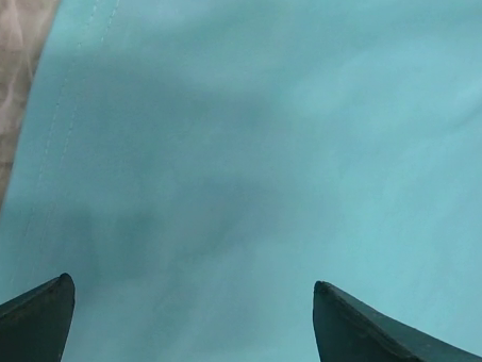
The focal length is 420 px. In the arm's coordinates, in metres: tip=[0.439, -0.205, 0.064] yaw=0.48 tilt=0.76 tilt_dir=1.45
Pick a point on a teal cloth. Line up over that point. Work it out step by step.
Teal cloth: pixel (236, 143)
Where the gripper would land: (145, 252)
Offset right in the picture ≈ 0.045 m
Offset up in the picture ≈ 0.048 m
Picture right, in the arm's axes = (cos(yaw), sin(yaw)) = (cos(0.48), sin(0.48)) = (0.887, 0.462)
Picture up, in the arm's axes = (-sin(yaw), cos(yaw)) = (-0.462, 0.887)
Move = offset right * picture right + offset up * picture up = 0.045 * (0.887, 0.462) + 0.048 * (-0.462, 0.887) = (0.018, 0.063) m
New position = tip + move = (0.439, -0.205) + (0.018, 0.063) = (0.457, -0.142) m
Distance to move = sqrt(0.018^2 + 0.063^2) = 0.066 m
Lined up to begin with (within 0.02 m)? 0.066 >= 0.02, so no
